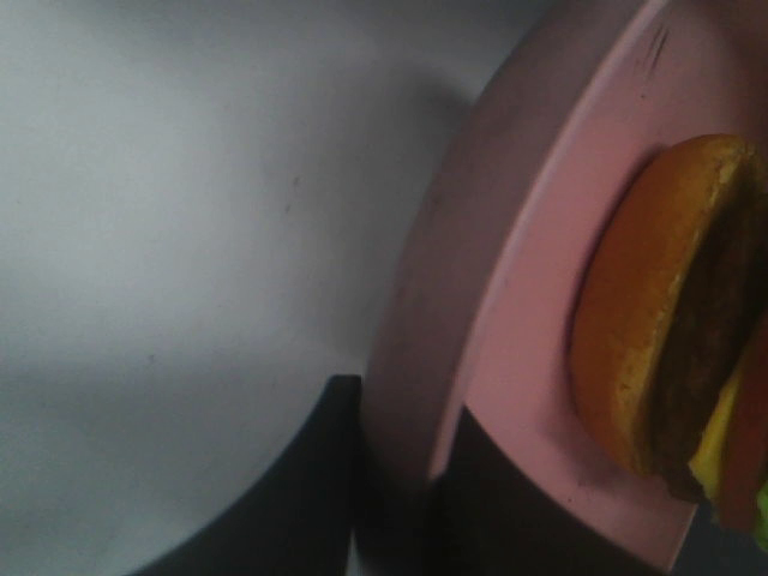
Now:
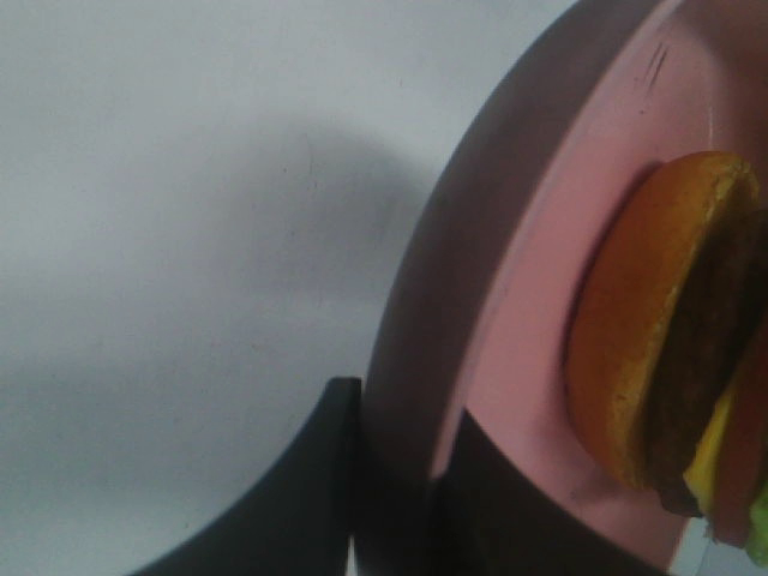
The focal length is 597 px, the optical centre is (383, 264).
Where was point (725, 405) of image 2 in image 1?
moved
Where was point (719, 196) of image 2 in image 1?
moved
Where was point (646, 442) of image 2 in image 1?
moved
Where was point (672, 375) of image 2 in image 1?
moved
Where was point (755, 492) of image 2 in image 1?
moved
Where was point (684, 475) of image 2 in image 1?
moved
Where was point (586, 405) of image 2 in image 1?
moved
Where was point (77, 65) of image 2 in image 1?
out of view
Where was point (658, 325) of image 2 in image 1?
moved
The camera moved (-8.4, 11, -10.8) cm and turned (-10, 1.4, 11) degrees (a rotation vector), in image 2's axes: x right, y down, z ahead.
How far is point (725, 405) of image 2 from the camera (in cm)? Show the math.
Match in image 1: it moved, so can't triangulate
Estimated depth ≈ 13.5 cm
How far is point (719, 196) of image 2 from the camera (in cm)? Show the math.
Match in image 1: it moved, so can't triangulate
Estimated depth ≈ 14.2 cm
